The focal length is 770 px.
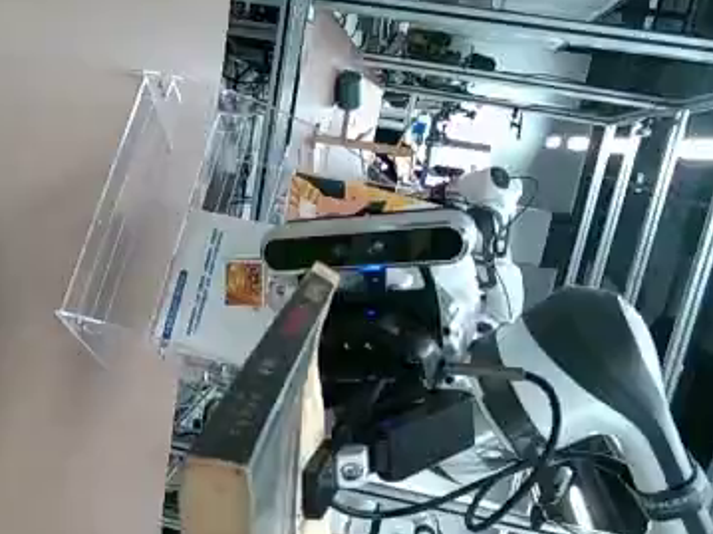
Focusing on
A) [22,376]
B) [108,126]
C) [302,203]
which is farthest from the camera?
[302,203]

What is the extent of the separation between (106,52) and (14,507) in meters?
0.479

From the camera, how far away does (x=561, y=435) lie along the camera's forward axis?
19.80 inches

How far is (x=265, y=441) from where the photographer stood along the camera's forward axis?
131 millimetres

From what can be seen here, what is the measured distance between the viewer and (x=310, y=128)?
2.141 metres

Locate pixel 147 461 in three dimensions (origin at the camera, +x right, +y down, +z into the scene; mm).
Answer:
(-333, 311, 1183)

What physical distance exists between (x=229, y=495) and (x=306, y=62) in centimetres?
186.6

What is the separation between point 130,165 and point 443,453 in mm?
623

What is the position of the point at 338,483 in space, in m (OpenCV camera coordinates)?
(-0.008, 0.101, 0.353)

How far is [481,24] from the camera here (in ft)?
5.834

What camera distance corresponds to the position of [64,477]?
2.804 feet

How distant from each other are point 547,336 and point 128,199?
1.886ft

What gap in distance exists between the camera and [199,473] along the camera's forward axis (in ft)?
0.381

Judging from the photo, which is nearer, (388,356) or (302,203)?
(388,356)

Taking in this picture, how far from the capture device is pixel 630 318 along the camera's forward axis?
0.537m

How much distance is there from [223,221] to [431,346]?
520 mm

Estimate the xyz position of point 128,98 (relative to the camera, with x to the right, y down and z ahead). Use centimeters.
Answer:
(-25.8, -19.0, 86.9)

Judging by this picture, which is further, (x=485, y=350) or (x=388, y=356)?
(x=485, y=350)

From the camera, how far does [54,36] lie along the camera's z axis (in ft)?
2.243

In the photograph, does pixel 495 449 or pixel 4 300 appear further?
pixel 4 300

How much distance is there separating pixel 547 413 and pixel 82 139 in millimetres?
533

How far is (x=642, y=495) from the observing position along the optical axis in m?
0.550

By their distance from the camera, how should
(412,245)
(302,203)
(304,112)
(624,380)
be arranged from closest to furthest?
(412,245) < (624,380) < (302,203) < (304,112)
